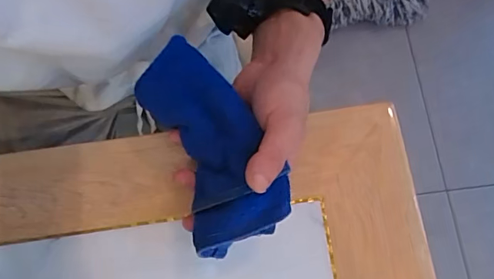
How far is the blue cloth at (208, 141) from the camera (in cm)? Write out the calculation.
Endpoints: (174, 35), (252, 235)
Real span ≈ 16.5 cm
Span in pixels = √((252 - 174)² + (235 - 35)²) = 215 px
Focal length ≈ 450 px
Distance from the camera = focal length · real span / span in pixels = 450 · 16.5 / 215 = 34.5 cm
